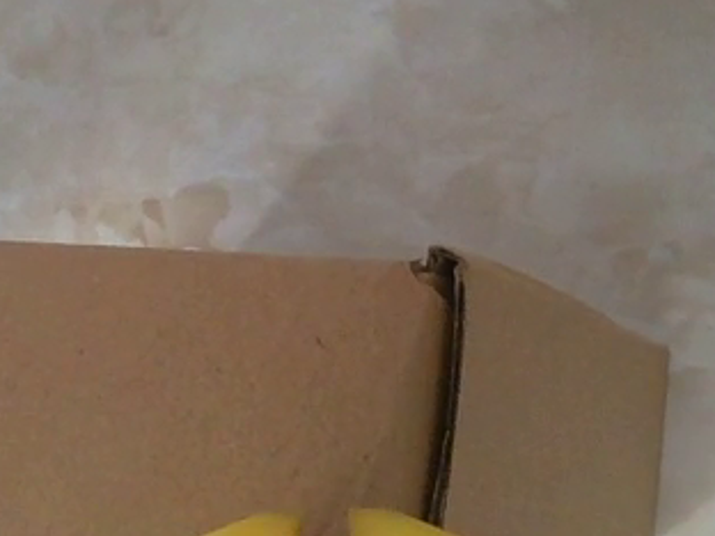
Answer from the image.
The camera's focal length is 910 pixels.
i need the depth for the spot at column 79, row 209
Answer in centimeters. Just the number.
34.3
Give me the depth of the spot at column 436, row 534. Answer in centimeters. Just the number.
8.6
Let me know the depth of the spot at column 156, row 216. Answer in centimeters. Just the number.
32.5
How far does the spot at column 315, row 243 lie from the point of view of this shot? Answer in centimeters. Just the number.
29.3
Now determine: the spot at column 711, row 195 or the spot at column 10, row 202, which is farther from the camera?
spot at column 10, row 202
